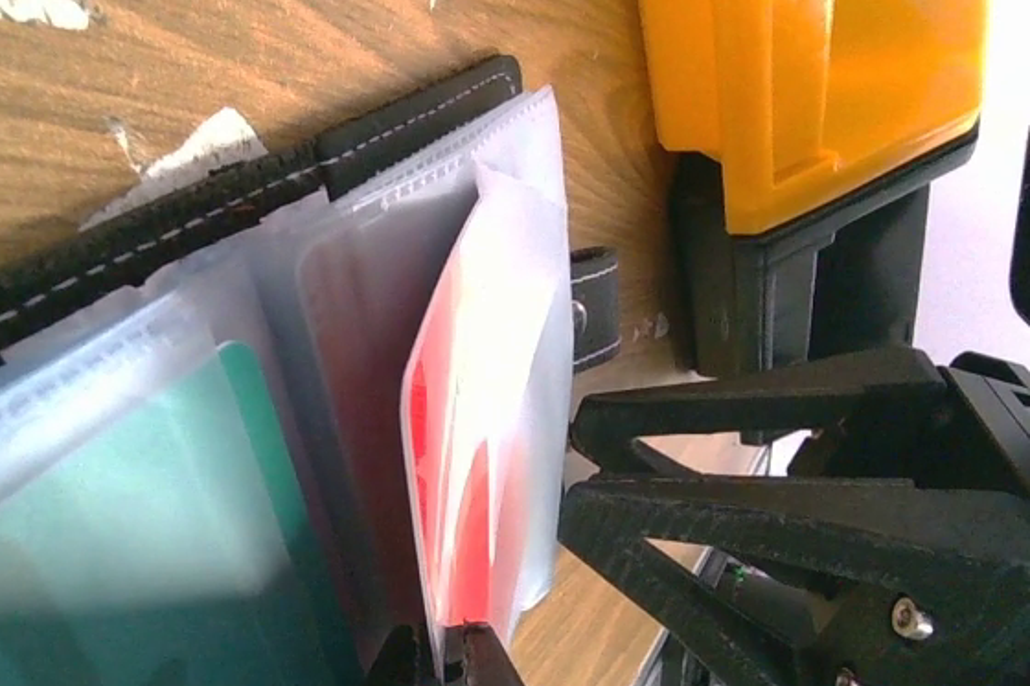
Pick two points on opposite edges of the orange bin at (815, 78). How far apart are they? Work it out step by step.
True size ≈ 8.2 cm
Opposite edges: (653, 98), (979, 98)
Size in the image = 979 - 653 = 326 px
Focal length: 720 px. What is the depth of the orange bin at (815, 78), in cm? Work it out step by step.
Distance from the camera = focal length * true size / size in the image = 720 * 8.2 / 326 = 18.1 cm
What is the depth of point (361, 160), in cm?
9.0
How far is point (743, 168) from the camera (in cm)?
17.8
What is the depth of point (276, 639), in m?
0.081
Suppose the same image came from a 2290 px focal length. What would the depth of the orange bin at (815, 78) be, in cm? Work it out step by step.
Distance from the camera = focal length * true size / size in the image = 2290 * 8.2 / 326 = 57.6 cm
